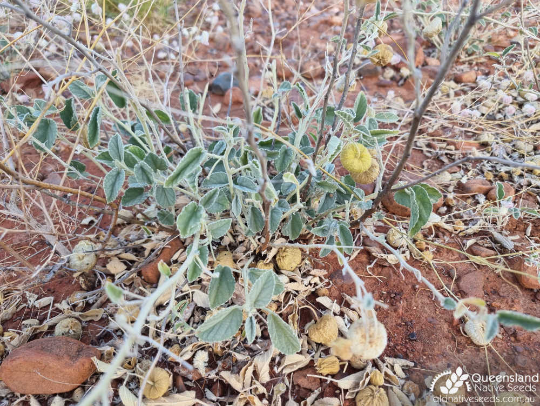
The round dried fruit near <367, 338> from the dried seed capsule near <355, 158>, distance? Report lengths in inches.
about 4.5 inches

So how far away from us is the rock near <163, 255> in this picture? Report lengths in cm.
about 35.9 centimetres

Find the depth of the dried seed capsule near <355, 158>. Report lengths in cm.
about 29.6 centimetres

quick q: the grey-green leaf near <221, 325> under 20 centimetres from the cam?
no

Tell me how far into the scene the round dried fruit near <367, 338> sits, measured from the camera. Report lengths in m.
about 0.221 metres

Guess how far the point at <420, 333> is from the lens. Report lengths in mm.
about 318 millimetres

